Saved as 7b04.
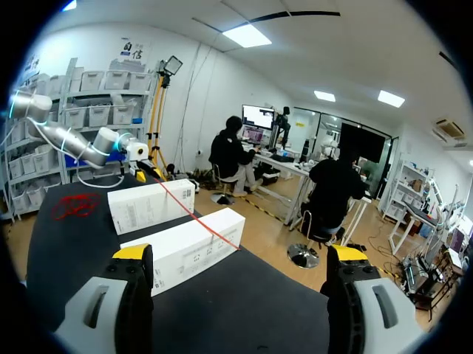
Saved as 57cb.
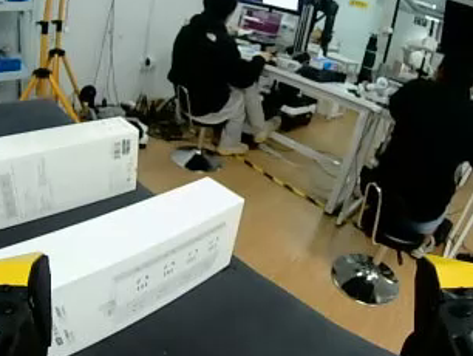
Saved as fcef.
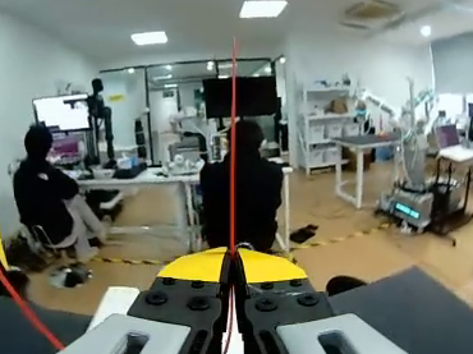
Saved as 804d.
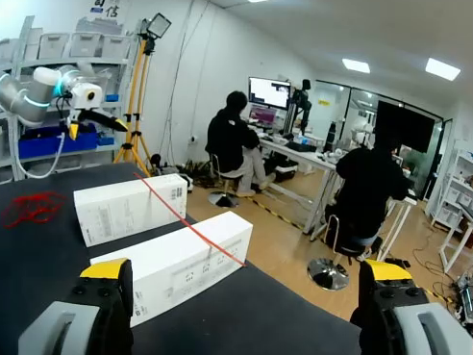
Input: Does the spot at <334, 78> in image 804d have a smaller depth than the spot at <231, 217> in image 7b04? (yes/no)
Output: No
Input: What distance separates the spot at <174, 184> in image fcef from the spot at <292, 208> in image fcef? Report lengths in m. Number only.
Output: 1.69
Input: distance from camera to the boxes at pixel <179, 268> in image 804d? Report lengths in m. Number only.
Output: 0.26
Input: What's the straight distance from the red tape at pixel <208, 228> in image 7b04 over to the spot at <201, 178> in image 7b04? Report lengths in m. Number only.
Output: 2.60
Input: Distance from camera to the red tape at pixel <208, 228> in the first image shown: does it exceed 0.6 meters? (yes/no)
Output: No
